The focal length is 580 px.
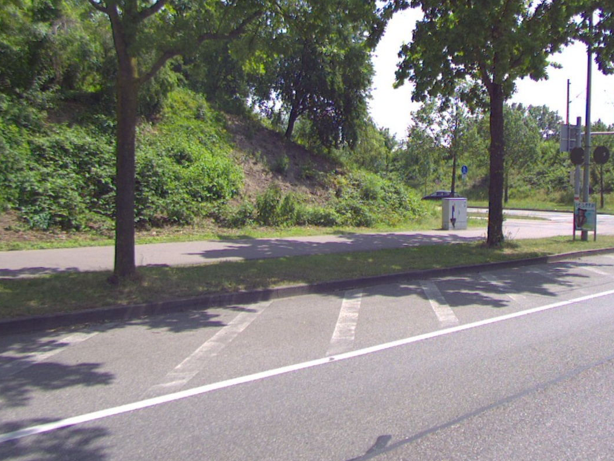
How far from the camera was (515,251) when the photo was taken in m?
14.1

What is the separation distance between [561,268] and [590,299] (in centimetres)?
385

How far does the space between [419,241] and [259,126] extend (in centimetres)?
1217

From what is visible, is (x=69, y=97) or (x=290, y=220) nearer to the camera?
(x=290, y=220)

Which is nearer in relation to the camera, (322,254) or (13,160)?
(322,254)

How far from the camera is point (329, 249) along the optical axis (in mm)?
13615

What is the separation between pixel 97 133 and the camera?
58.5 feet

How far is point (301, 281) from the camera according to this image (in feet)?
30.5

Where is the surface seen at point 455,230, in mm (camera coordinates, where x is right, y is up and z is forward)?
(5201, 11, 20074)

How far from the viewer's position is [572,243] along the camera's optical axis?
1638cm

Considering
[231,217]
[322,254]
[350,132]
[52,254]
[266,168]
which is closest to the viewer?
[52,254]

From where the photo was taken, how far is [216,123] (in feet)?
74.7

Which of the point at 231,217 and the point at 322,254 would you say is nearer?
the point at 322,254

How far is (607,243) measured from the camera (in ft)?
55.3

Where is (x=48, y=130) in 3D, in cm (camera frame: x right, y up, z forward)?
(-750, 281, 1690)

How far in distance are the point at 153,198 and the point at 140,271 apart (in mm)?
7490

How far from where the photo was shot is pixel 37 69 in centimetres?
1814

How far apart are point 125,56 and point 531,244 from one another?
1159 centimetres

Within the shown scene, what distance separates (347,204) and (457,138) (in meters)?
19.6

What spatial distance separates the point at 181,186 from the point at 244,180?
379 centimetres

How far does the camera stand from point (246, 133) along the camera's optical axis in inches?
950

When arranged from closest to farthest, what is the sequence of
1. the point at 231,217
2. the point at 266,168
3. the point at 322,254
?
the point at 322,254 < the point at 231,217 < the point at 266,168

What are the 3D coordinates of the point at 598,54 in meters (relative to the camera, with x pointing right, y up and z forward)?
(7.14, 4.14, 13.77)
